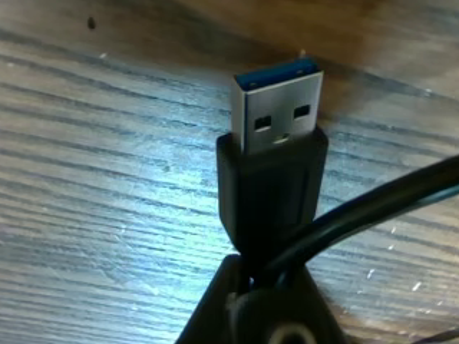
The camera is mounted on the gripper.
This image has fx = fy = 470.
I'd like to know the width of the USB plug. It measures about 2 cm.
